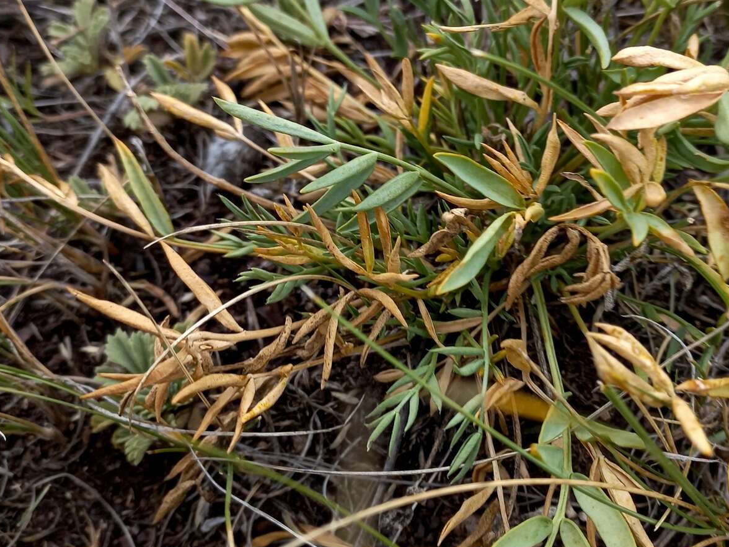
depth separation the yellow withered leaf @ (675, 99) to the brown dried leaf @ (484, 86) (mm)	34
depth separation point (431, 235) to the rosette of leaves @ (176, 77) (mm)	51
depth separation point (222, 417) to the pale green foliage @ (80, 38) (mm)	54
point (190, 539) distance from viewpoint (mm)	241
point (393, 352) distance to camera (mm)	245
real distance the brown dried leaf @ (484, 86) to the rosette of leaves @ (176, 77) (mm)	102
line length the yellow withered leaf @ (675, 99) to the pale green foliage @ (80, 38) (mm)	173
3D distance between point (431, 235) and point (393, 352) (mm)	29
